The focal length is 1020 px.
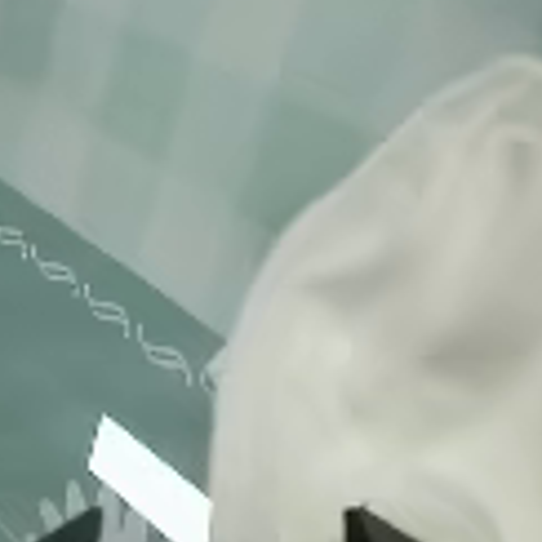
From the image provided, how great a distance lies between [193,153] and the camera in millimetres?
359

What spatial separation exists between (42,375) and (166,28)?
156mm

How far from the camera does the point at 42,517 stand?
1.413 feet

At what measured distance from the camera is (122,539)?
39.2 cm

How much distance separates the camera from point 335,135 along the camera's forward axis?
1.031 ft

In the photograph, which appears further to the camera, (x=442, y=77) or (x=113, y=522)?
(x=113, y=522)

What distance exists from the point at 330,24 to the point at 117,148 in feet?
0.361

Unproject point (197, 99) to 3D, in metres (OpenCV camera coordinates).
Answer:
(-0.026, -0.059, 0.357)

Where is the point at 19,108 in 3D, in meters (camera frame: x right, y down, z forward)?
(-0.107, -0.069, 0.435)

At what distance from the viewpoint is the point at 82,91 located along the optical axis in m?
0.404

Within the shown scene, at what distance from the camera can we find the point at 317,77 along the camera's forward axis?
0.319m

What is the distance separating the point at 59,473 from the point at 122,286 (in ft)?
0.298

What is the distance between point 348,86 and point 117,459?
0.175m

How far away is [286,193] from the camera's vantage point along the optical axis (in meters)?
0.328

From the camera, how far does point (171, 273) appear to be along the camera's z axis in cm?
36.9

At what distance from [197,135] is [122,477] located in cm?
13.7

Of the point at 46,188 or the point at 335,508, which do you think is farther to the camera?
the point at 46,188

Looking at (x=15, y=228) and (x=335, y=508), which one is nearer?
(x=335, y=508)

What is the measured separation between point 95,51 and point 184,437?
6.03 inches

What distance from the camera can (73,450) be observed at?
0.414 m

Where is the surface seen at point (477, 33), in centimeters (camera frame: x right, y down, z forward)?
(5.5, -6.3, 27.9)
